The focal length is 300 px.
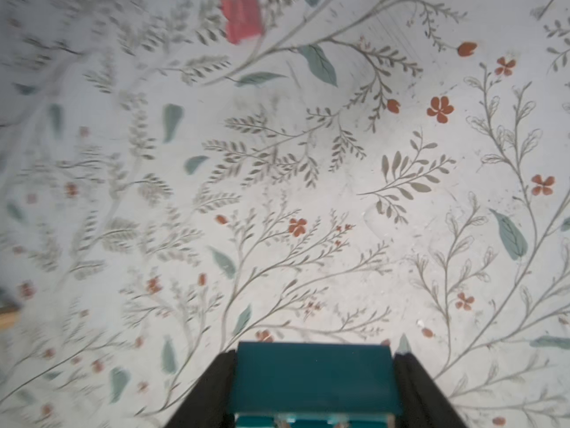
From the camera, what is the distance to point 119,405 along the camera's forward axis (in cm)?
29.6

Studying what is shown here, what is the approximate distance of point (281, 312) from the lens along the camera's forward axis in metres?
0.239

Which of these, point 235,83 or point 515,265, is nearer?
point 515,265

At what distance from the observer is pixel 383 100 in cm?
20.0

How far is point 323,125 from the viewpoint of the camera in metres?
0.215

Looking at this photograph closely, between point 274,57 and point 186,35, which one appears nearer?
point 274,57

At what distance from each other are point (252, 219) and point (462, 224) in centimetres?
15.4

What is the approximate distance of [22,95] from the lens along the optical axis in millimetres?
302

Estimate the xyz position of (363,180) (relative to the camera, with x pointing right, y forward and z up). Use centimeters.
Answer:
(5.8, 20.9, 2.3)

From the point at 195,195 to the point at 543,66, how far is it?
0.859ft

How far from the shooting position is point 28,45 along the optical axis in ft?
0.969

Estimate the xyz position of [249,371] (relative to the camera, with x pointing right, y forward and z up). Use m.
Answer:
(-0.010, 0.091, -0.043)

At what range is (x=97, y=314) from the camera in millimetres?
295

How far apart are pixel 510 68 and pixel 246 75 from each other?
0.608ft

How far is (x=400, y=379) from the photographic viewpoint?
0.076 metres

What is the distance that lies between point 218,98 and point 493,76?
199 millimetres

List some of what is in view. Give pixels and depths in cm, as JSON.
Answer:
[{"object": "teal clip", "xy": [313, 383], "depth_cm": 8.8}, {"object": "flowered table", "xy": [412, 146], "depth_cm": 19.7}]

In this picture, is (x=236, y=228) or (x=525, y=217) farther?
(x=236, y=228)
